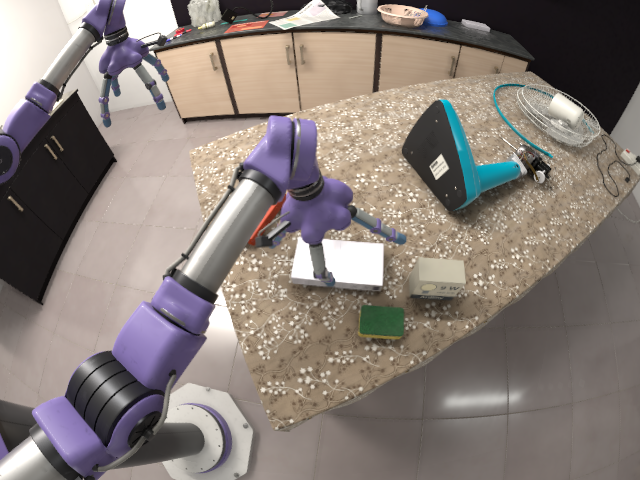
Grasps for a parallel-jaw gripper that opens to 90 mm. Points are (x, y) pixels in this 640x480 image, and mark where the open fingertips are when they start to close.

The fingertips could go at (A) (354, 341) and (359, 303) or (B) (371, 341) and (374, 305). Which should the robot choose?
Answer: B

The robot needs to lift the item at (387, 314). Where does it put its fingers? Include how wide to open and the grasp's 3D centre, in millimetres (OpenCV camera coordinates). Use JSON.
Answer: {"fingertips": [[362, 342], [365, 304]], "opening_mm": 89, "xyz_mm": [96, 181, 629]}

